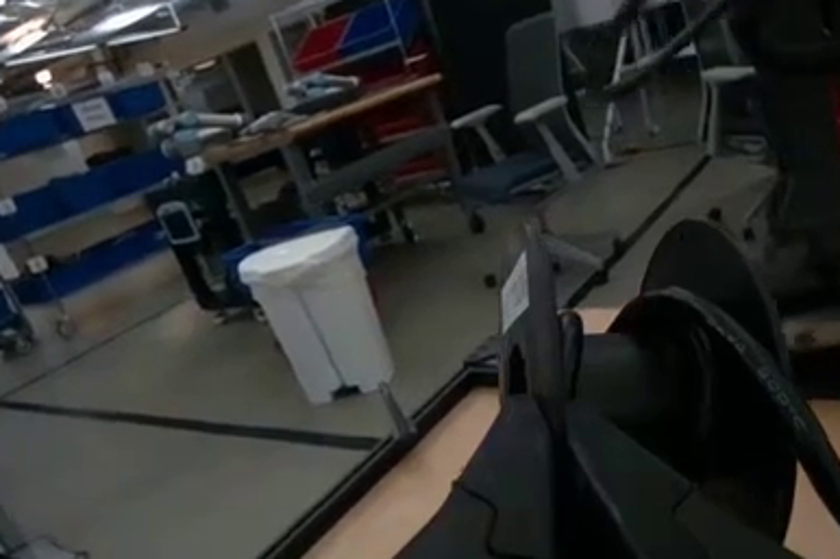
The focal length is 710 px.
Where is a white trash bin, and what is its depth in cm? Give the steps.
Location: (307, 281)
Opposite edges: (294, 241), (336, 389)
Apparent span = √((336 - 294)² + (389 - 241)²) = 154 px
Real span ≈ 60.0 cm
Distance = focal length × real span / apparent span = 710 × 60.0 / 154 = 276.6 cm
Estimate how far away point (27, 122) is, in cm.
478.8
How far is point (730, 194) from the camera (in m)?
3.48
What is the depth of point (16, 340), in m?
4.70
